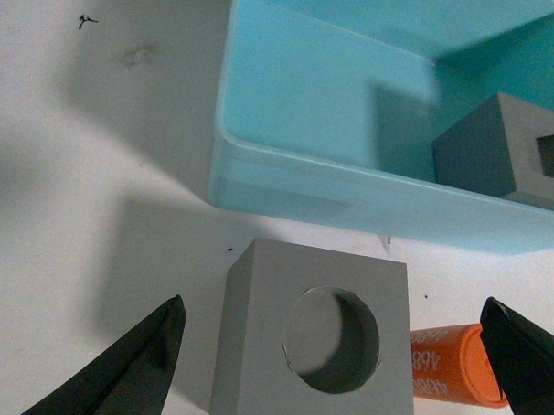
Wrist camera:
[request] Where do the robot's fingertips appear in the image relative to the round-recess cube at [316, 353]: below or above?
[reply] In the image, the robot's fingertips are above the round-recess cube at [316, 353].
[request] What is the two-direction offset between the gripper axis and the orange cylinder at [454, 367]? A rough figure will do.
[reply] It's 3 in right and 4 in down in the gripper's frame.
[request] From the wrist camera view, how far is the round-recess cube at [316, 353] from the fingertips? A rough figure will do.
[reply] Around 4 in to the round-recess cube at [316, 353].
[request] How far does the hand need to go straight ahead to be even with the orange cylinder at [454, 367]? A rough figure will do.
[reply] About 2 in along the axis.
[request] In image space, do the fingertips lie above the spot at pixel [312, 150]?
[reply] No.
